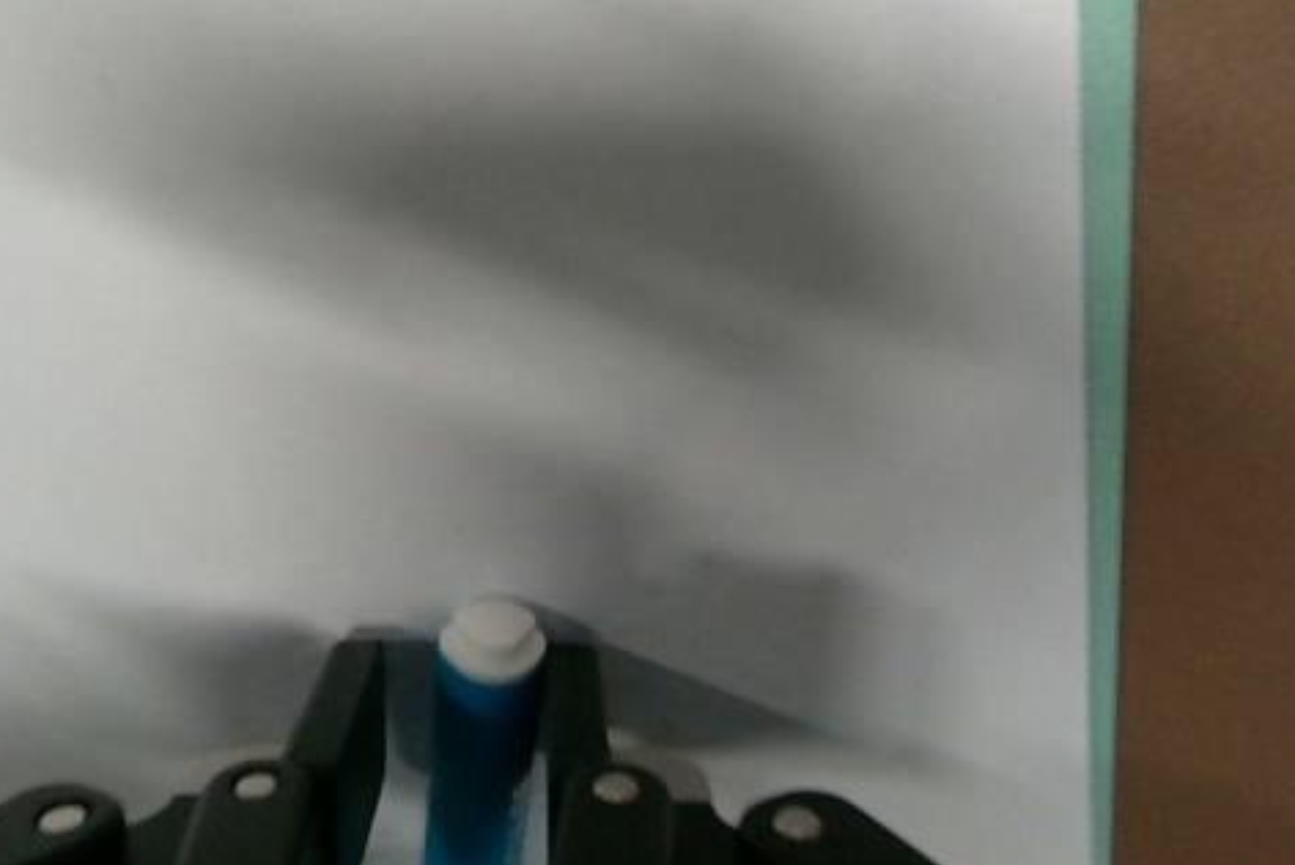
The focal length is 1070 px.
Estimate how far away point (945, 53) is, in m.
0.13
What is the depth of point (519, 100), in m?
0.14
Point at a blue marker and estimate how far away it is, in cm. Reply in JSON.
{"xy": [489, 649], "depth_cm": 14.8}
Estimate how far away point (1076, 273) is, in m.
0.14
